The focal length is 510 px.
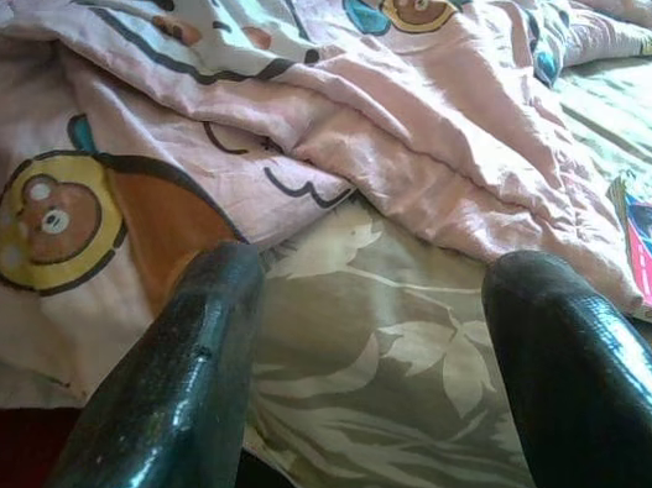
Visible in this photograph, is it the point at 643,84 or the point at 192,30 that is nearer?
the point at 192,30

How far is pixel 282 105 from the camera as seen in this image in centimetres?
33.1

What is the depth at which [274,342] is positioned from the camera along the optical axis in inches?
12.97

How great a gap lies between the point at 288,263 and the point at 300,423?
0.127 meters

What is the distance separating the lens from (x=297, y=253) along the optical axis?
12.63 inches

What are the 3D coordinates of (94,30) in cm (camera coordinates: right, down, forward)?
(-14.0, -13.0, 30.2)

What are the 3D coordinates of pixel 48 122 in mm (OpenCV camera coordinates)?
(-161, -70, 290)

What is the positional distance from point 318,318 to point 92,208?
14.7cm

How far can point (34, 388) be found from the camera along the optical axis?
31.5 cm

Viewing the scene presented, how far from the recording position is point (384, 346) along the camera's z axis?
313mm

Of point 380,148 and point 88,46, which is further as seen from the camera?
point 380,148

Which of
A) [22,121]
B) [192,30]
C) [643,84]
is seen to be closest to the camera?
[22,121]

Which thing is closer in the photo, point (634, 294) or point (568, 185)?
point (634, 294)

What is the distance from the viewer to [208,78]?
1.068ft

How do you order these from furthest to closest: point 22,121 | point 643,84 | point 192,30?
point 643,84
point 192,30
point 22,121

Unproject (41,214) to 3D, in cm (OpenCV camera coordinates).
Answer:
(-15.5, -1.6, 27.2)

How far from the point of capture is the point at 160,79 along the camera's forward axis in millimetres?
308

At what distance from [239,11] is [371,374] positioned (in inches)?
10.92

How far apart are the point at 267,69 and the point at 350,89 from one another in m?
0.057

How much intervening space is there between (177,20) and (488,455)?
361 millimetres

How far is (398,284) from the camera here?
322 millimetres

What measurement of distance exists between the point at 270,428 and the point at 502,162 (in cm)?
26.7

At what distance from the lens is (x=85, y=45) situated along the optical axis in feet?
0.964
